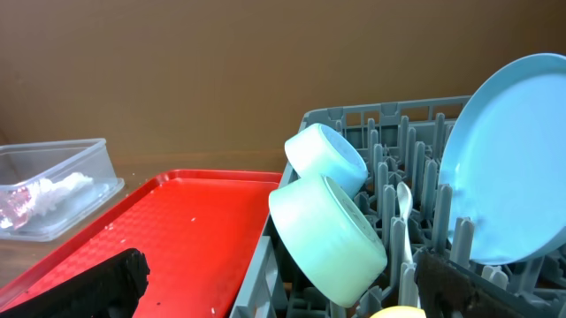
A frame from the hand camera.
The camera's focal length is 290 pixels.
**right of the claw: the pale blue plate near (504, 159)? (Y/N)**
Y

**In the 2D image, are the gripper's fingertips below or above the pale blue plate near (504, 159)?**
The gripper's fingertips appear below the pale blue plate near (504, 159) in the 2D image.

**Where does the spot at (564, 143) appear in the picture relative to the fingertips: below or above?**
In the picture, the spot at (564, 143) is above the fingertips.

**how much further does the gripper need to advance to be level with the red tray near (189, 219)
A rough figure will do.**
About 30 centimeters, forward only.

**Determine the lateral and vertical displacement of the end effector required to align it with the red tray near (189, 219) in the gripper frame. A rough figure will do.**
To center the red tray near (189, 219) on the tool axis, the gripper moves 15 centimeters to the left and 20 centimeters down.

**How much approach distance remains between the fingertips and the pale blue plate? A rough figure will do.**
Close to 19 centimeters.

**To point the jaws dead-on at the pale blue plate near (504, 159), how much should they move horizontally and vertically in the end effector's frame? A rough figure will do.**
Move 22 centimeters to the right and 5 centimeters down.

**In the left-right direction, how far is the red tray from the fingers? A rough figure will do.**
Estimate: 15 centimeters to the left.

